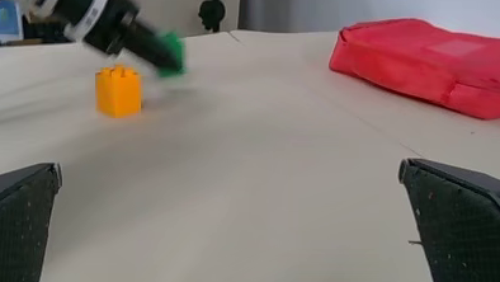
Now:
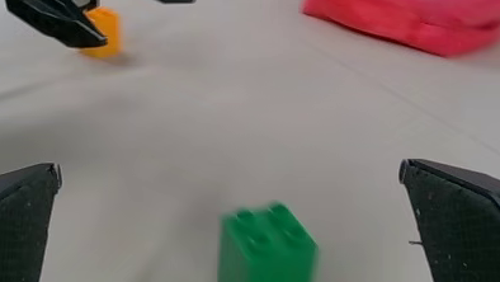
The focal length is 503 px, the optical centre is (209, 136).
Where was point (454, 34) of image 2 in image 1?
[493, 96]
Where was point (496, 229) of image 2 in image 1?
on the gripper
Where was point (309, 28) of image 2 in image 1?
[335, 86]
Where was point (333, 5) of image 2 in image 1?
[361, 62]
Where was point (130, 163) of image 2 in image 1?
[134, 238]
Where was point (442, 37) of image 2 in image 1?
[479, 98]
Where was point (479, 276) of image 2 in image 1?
on the gripper
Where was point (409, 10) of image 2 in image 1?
[443, 69]
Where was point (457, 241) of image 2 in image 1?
on the gripper
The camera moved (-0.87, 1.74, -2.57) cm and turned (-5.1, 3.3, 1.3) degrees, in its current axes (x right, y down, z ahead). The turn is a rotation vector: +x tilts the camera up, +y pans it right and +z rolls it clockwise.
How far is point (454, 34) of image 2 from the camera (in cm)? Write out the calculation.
Match in image 1: (493, 96)
Lens distortion: small
Without the rotation = (493, 96) rotated by (5.1, -3.3, -1.3) degrees = (457, 46)
Shift in y = 46 - 34 = 12 px
Pixels from centre = 46 - 136 = -90 px
Depth = (focal length × move down - pixels from centre × move ahead) / shift = (503 × 1.74 - (-90) × (-2.57)) / 12 = (875.22 - 231.3) / 12 = 643.92 / 12 = 53.7 cm
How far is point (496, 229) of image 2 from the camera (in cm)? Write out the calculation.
Match in image 1: it moves with the camera, so can't triangulate
Depth by eye ≈ 7.2 cm
